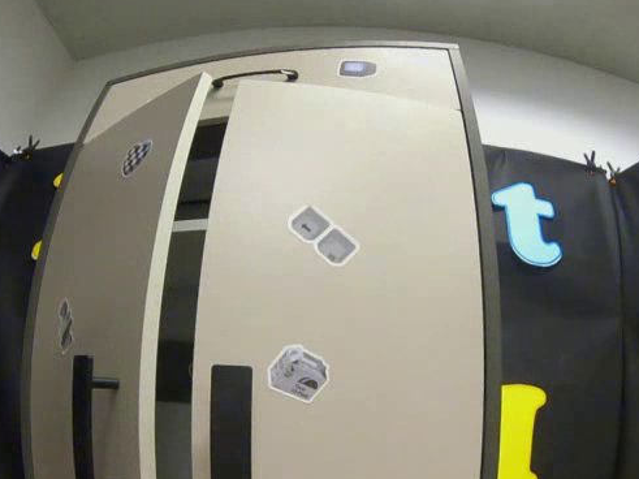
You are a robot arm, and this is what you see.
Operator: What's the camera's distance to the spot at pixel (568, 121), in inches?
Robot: 63.5 inches
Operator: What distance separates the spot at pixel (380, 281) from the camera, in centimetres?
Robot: 34.0 centimetres
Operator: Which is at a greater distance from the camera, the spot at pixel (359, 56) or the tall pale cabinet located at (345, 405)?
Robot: the spot at pixel (359, 56)
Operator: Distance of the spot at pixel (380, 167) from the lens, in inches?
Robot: 15.3 inches
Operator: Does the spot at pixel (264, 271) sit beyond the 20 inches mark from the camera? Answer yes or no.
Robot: no
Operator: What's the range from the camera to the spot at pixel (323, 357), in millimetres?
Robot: 311 millimetres
